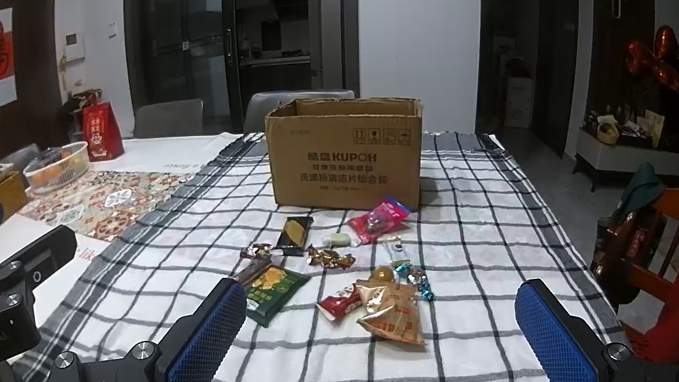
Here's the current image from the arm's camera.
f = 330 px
Camera-to-red gift bag range? -> That's 76.3 cm.
Does the brown cardboard box at (336, 153) fit in 30 cm of space side to side? Reply YES or NO. -> YES
